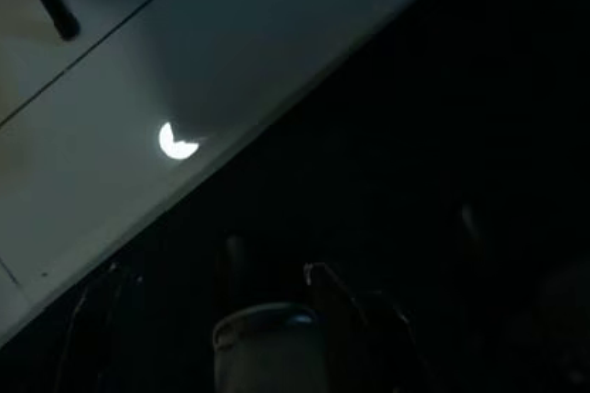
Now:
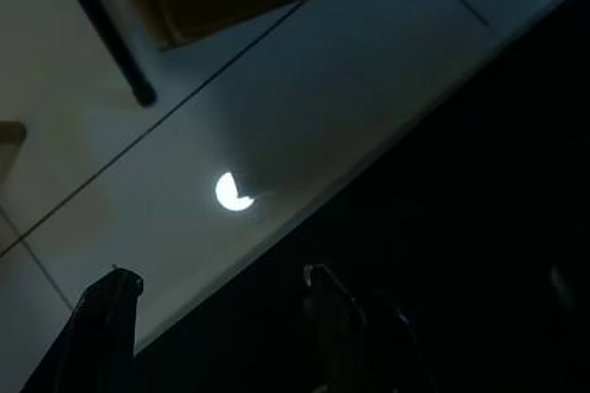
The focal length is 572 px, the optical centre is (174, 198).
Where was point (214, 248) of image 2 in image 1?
[140, 188]
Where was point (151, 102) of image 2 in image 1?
[73, 36]
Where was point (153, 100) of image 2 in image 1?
[76, 33]
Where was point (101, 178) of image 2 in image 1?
[21, 115]
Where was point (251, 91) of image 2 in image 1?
[178, 25]
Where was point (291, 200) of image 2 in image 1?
[217, 139]
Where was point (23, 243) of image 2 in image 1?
out of view
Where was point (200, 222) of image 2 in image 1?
[125, 161]
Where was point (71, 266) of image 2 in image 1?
out of view
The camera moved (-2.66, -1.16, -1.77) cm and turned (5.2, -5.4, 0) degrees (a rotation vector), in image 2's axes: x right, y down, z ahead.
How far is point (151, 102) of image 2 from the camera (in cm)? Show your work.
Match in image 1: (73, 36)
Lens distortion: small
With the camera's turn undone = (73, 36) rotated by (-5.2, 5.4, 0) degrees = (129, 92)
Disparity in x = 129 - 151 = -22 px
Pixels from centre = 129 - 174 = -45 px
Depth = (focal length × move right - pixels from centre × move ahead) / disparity = (572 × (-2.66) - (-45) × (-1.77)) / (-22) = (-1521.52 - 79.65) / (-22) = -1601.17 / (-22) = 72.8 cm
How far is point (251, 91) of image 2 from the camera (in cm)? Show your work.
Match in image 1: (178, 25)
Lens distortion: small
With the camera's turn undone = (178, 25) rotated by (-5.2, 5.4, 0) degrees = (231, 80)
Disparity in x = 231 - 251 = -20 px
Pixels from centre = 231 - 174 = 57 px
Depth = (focal length × move right - pixels from centre × move ahead) / disparity = (572 × (-2.66) - 57 × (-1.77)) / (-20) = (-1521.52 - (-100.89)) / (-20) = -1420.63 / (-20) = 71.0 cm
